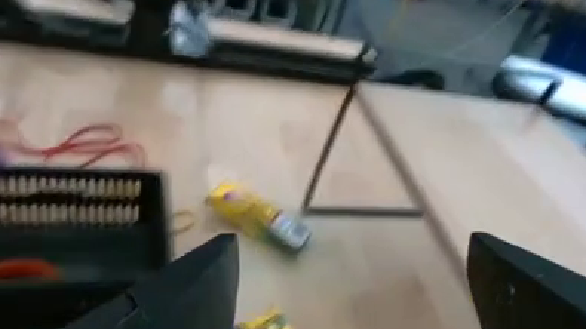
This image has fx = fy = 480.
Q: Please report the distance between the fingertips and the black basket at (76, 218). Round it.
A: 34 cm.
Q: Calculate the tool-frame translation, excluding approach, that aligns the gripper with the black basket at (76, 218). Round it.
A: 19 cm left, 12 cm down.
